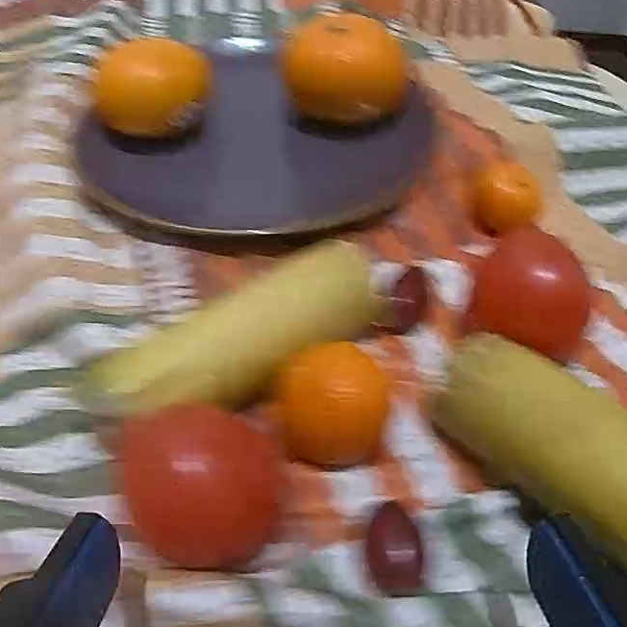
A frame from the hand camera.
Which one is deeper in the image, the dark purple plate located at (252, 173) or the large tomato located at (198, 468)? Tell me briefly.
It would be the dark purple plate.
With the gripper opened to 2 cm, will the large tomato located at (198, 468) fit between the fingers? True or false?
False.
